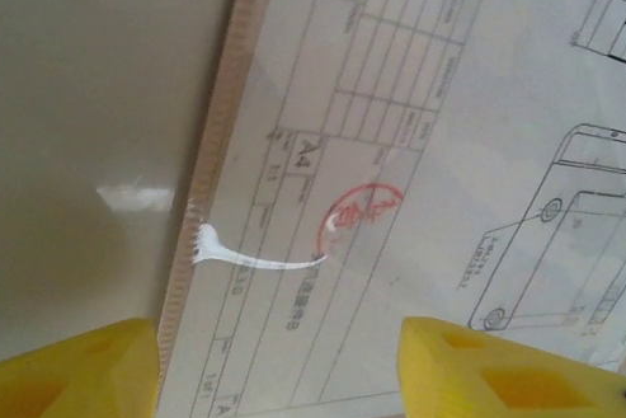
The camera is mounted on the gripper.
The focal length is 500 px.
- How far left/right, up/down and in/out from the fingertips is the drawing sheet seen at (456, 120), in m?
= 0.042 to the right, 0.029 up, 0.041 forward
